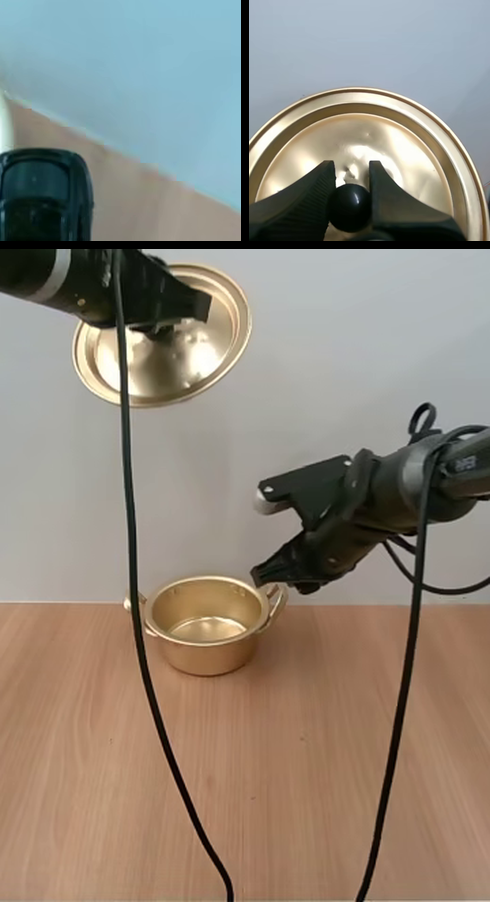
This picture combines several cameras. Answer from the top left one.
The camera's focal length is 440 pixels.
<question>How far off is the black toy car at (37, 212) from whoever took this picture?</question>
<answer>Roughly 10.7 centimetres.</answer>
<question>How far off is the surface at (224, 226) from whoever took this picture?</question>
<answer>Roughly 27.5 centimetres.</answer>
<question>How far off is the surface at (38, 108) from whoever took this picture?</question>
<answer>Roughly 29.6 centimetres.</answer>
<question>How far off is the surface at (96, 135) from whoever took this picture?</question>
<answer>Roughly 29.3 centimetres.</answer>
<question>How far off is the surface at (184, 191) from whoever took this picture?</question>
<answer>Roughly 28.3 centimetres.</answer>
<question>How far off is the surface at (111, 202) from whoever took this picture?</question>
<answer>Roughly 27.0 centimetres.</answer>
